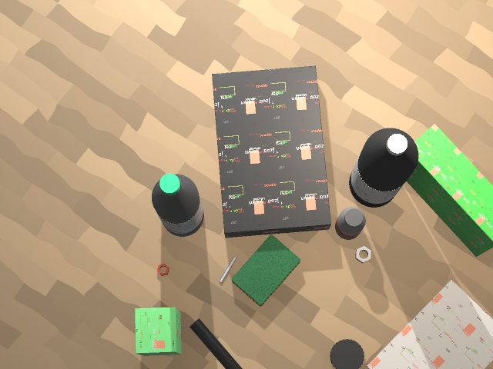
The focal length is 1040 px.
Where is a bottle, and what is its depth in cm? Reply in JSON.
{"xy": [178, 204], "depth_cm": 162.7}
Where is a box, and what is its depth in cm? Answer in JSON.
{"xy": [158, 331], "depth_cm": 168.5}
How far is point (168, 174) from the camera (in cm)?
155.9
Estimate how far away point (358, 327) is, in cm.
181.2
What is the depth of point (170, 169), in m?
1.868
